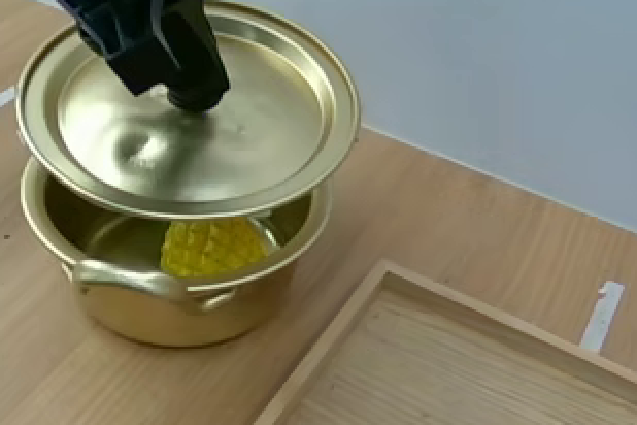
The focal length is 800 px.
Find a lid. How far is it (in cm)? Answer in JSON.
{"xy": [151, 159], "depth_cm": 38.2}
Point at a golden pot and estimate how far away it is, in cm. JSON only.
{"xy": [240, 304], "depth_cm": 41.5}
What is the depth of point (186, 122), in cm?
39.7
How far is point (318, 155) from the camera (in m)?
0.390
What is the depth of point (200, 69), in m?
0.373
